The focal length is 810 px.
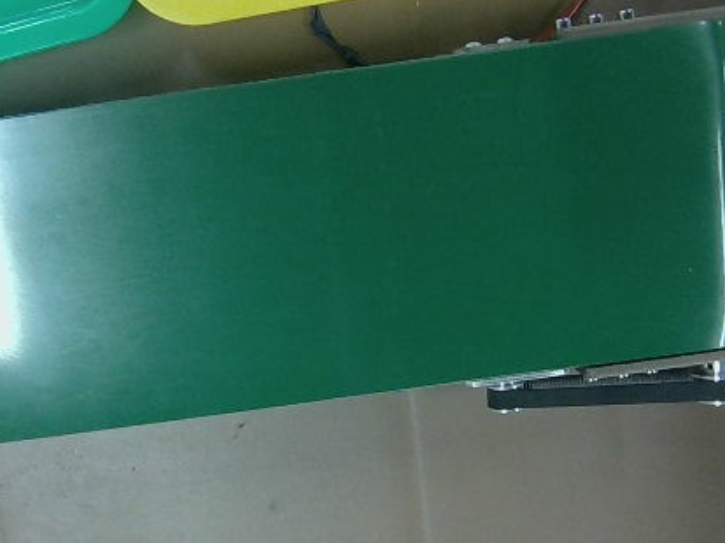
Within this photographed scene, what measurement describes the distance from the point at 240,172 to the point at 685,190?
0.660 ft

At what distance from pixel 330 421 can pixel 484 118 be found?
19.4 cm

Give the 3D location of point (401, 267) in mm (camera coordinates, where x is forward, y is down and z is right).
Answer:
(373, -2, 18)

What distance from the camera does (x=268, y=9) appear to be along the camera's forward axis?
39.7 cm

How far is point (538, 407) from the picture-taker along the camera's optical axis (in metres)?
0.41

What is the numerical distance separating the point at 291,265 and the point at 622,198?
153 mm

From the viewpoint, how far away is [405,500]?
1.529 feet

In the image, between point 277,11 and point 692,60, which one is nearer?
point 692,60

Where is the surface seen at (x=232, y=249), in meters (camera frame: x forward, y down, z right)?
(0.370, -0.010, -0.060)

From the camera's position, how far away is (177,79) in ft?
1.41

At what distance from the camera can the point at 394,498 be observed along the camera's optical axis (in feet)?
1.53

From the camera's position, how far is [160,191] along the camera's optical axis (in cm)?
36.6

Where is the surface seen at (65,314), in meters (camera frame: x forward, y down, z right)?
(0.372, 0.020, -0.137)

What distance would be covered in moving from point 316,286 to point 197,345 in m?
0.06

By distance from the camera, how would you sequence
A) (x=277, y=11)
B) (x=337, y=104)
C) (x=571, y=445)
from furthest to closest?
1. (x=571, y=445)
2. (x=277, y=11)
3. (x=337, y=104)

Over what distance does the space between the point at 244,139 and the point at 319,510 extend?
0.23m

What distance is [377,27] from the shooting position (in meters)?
0.43

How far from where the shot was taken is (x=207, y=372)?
377 mm

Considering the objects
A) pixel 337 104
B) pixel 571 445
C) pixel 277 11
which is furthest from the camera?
pixel 571 445

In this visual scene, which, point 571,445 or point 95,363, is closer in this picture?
point 95,363

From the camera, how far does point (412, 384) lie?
0.38 meters

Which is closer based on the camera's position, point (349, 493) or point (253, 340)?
point (253, 340)

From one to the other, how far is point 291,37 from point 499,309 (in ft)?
0.59
